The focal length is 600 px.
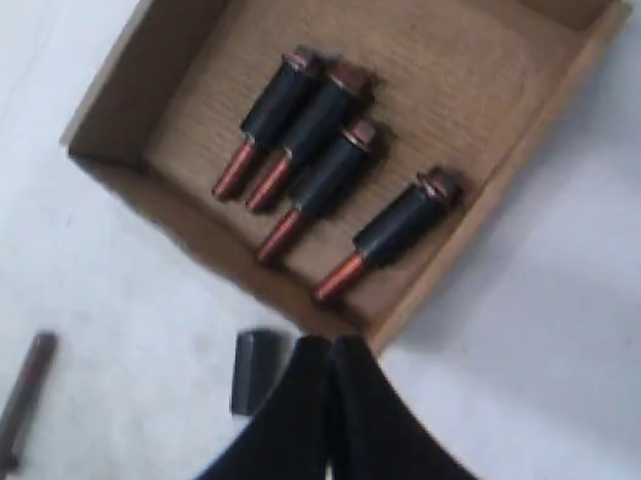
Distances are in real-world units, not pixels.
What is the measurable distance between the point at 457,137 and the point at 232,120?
0.323 feet

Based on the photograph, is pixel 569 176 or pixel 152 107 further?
pixel 152 107

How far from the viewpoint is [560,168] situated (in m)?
0.228

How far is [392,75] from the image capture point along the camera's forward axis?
0.799 ft

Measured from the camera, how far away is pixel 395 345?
9.68 inches

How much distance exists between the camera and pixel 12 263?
299mm

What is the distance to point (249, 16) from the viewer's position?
0.262 m

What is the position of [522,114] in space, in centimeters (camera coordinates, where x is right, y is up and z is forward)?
(7.8, 4.8, 22.9)

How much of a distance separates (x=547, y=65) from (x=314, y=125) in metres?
0.092

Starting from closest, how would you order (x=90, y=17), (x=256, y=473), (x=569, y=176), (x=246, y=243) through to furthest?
(x=256, y=473) < (x=569, y=176) < (x=246, y=243) < (x=90, y=17)

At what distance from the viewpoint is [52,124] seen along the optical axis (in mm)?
293

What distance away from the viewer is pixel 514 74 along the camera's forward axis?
23.0 cm

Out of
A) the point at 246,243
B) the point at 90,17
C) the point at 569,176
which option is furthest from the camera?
the point at 90,17

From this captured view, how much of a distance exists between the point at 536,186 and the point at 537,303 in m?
0.045

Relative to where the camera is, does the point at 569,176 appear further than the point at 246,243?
No

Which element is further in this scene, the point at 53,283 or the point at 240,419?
the point at 53,283

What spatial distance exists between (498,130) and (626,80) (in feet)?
0.161

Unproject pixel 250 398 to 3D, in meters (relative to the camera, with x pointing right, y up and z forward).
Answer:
(-0.029, -0.065, 0.252)

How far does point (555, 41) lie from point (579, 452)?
155 mm

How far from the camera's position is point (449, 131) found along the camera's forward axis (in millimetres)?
237

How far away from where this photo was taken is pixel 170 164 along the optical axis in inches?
10.71

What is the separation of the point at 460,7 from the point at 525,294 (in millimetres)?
116

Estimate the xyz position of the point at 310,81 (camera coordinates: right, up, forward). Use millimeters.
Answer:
(-4, 64, 238)
